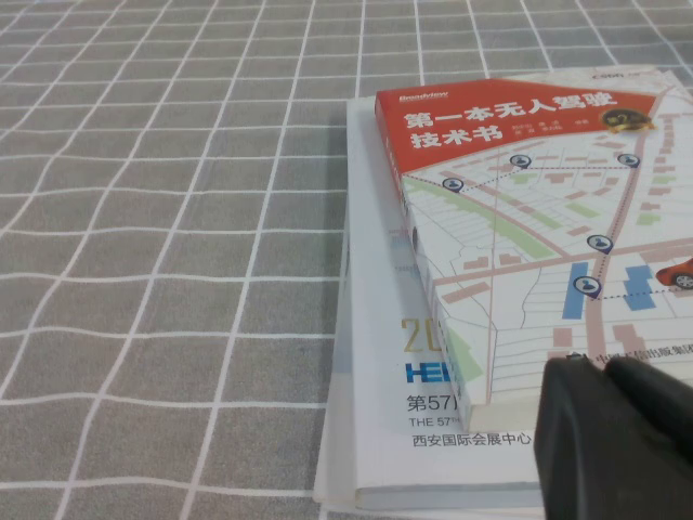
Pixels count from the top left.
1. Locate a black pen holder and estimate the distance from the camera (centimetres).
I can't spot any black pen holder.
2. I want to know how far the book located at (x=541, y=217) is from the camera. Reply in plain English.
The book located at (x=541, y=217) sits about 30.4 cm away.
3. depth check: point (x=496, y=30) beyond point (x=639, y=254)?
yes
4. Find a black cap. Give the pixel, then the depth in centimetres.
I don't see the black cap anywhere in the frame.
